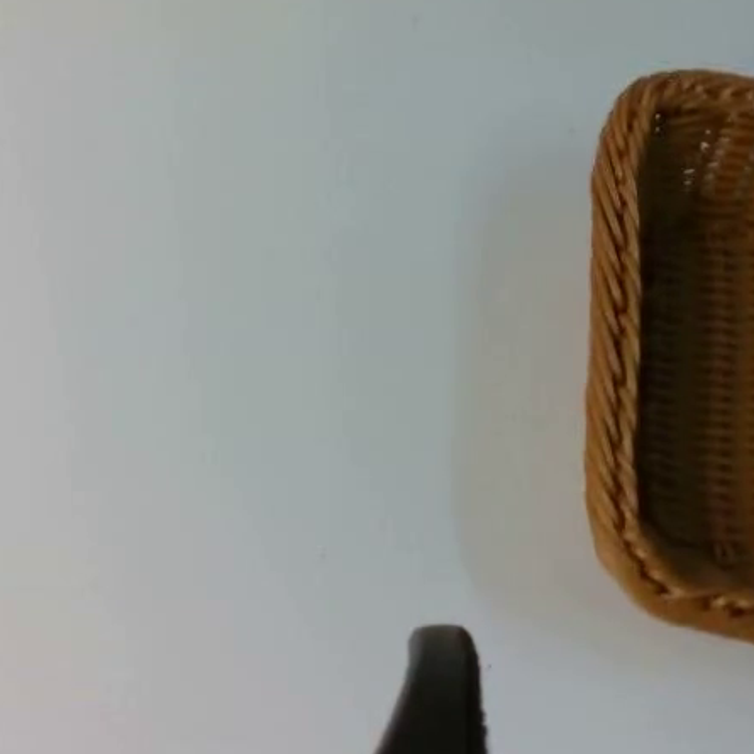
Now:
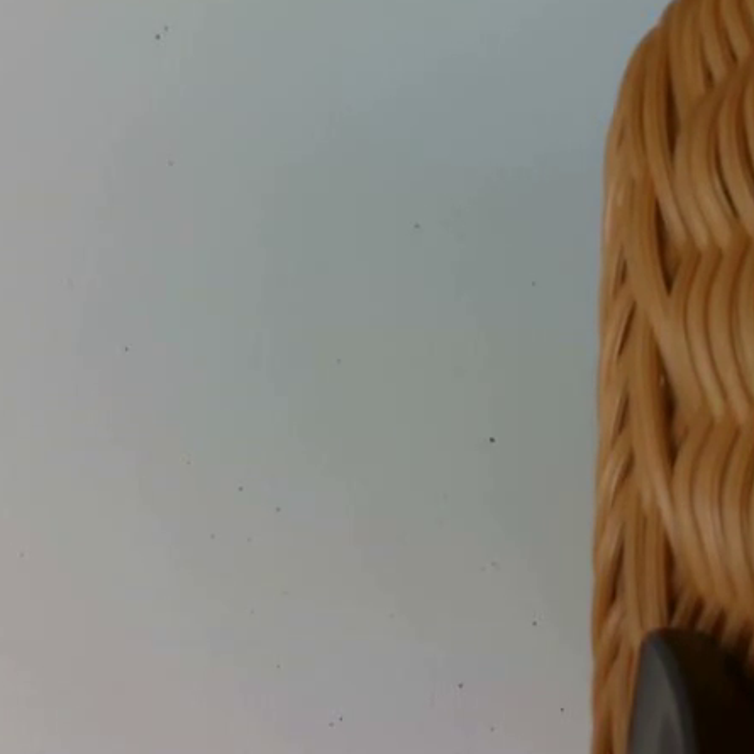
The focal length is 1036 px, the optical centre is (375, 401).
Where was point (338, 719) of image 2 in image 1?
[506, 400]
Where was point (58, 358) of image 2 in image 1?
[347, 176]
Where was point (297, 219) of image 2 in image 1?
[495, 111]
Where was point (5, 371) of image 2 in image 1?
[317, 181]
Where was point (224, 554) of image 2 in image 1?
[438, 295]
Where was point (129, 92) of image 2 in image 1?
[397, 37]
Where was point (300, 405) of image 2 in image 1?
[491, 217]
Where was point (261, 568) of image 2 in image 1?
[461, 306]
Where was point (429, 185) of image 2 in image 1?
[583, 96]
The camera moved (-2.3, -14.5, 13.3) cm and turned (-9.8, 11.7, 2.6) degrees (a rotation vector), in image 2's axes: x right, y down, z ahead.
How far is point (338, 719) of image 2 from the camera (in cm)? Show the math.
Same point in image 1: (506, 400)
Lens distortion: small
With the camera's turn undone = (506, 400) rotated by (9.8, -11.7, -2.6) degrees = (289, 220)
Shift in y = 220 - 719 = -499 px
Pixels from centre = 220 - 401 = -181 px
Depth = (focal length * move down - pixels from centre * move ahead) / shift = (1036 * (-14.5) - (-181) * 13.3) / (-499) = (-15022 - (-2407.3)) / (-499) = -12614.7 / (-499) = 25.3 cm
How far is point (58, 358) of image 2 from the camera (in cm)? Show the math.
Same point in image 1: (347, 176)
Lens distortion: small
With the camera's turn undone = (347, 176) rotated by (9.8, -11.7, -2.6) degrees = (107, -22)
Shift in y = -22 - 358 = -380 px
Pixels from centre = -22 - 401 = -423 px
Depth = (focal length * move down - pixels from centre * move ahead) / shift = (1036 * (-14.5) - (-423) * 13.3) / (-380) = (-15022 - (-5625.9)) / (-380) = -9396.1 / (-380) = 24.7 cm
